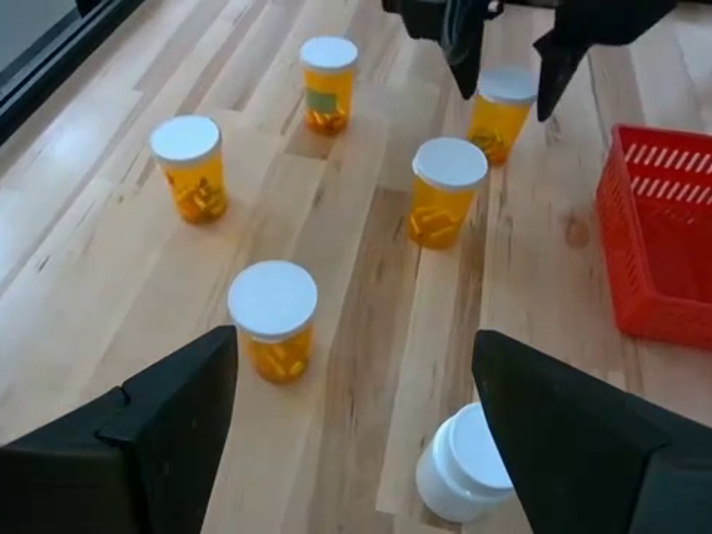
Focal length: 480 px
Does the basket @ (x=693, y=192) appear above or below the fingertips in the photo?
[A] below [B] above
B
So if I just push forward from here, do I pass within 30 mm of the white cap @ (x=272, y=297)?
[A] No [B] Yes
A
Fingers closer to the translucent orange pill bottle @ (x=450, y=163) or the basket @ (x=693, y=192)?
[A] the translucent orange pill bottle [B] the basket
A
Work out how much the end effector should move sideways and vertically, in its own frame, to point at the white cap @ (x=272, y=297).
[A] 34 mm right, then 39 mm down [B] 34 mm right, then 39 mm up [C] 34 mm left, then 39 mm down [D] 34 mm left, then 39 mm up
C
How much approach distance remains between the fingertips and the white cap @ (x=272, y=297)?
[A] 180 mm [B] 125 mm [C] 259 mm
B
